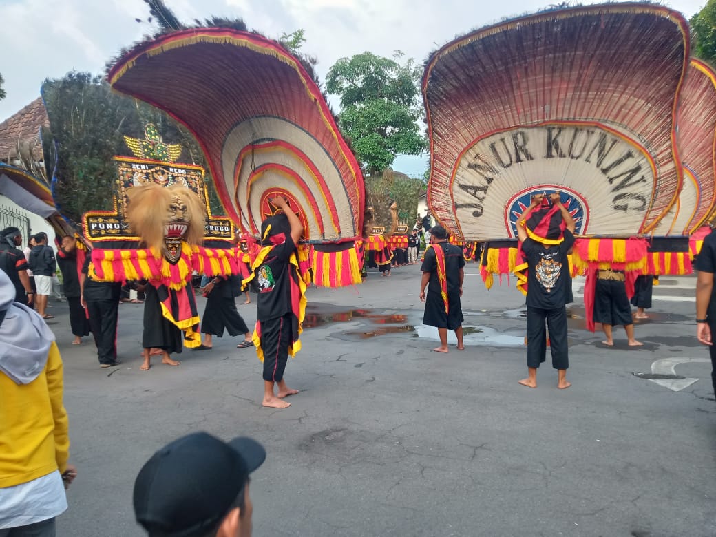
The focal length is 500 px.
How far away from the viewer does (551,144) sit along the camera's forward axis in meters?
4.71

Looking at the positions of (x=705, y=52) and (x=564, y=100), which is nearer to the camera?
(x=564, y=100)

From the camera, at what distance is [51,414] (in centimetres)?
174

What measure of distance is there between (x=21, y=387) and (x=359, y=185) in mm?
2580

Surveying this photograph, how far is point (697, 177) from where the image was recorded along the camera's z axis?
770cm

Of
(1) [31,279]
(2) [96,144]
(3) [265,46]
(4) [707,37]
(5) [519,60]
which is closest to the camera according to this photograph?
(3) [265,46]

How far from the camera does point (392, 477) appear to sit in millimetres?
3023

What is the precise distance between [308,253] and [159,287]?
2211 millimetres

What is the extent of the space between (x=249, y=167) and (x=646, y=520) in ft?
12.5

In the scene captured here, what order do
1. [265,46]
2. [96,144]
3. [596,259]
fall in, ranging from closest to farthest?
[265,46]
[596,259]
[96,144]

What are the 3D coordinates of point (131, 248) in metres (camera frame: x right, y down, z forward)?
(-2.47, -0.21, 5.45)

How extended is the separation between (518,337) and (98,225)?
5.50 m

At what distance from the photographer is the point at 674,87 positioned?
13.4 feet

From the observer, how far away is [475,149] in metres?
5.03

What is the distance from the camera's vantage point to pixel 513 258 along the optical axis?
5.23 metres

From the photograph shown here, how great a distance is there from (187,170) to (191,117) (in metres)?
1.43

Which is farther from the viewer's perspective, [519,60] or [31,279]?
[31,279]

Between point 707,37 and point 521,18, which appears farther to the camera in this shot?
point 707,37

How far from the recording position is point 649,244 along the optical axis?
5973mm

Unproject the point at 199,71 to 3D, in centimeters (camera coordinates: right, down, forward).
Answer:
(-126, -158, 400)

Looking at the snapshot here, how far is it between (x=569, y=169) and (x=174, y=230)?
412 cm

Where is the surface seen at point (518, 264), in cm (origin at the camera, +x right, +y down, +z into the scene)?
(159, -4, 496)

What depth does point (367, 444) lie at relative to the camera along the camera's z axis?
349 centimetres
